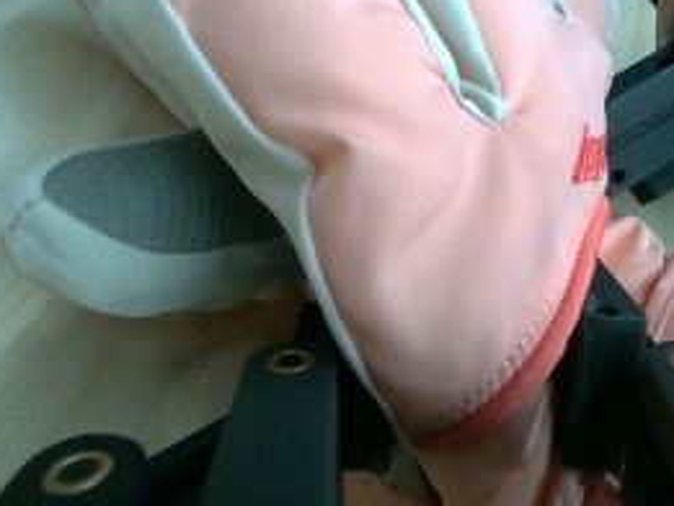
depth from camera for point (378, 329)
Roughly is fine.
approximately 67 mm
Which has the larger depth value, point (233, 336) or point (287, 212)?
point (233, 336)
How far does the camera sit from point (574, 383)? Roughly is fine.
approximately 74 mm
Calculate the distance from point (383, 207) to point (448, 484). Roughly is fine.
approximately 43 mm
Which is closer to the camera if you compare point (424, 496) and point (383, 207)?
point (383, 207)
